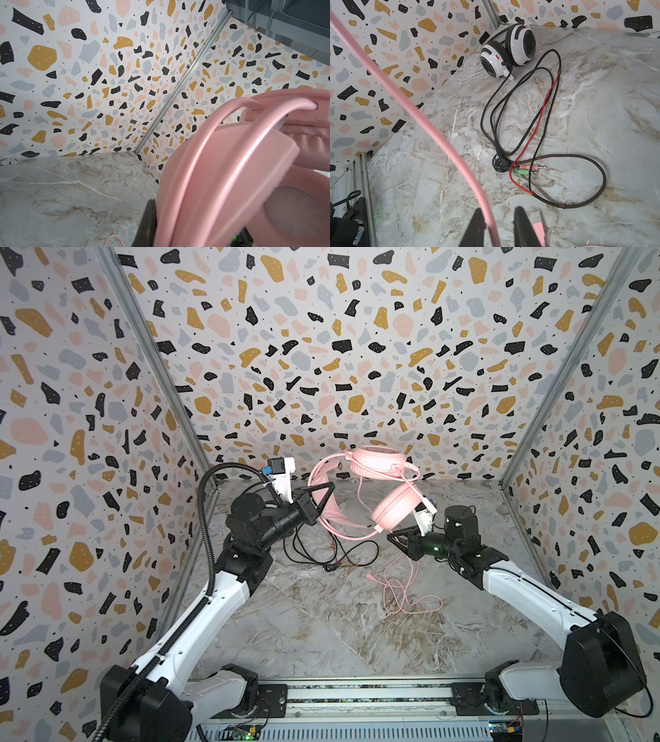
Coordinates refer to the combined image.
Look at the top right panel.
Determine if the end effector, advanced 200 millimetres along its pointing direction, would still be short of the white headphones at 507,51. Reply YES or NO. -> YES
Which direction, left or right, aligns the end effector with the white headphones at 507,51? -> right
